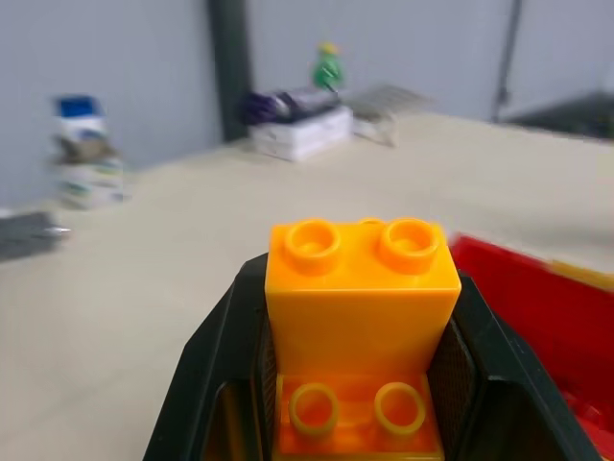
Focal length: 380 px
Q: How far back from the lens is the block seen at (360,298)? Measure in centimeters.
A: 6.5 centimeters
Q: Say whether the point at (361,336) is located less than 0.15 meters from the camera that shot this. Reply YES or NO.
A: YES
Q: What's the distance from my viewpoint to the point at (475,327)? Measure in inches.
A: 2.6 inches
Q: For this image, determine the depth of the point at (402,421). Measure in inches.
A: 2.8 inches
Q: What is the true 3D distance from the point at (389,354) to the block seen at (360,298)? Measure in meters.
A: 0.017 meters
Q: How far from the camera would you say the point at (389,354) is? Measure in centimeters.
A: 7.4 centimeters
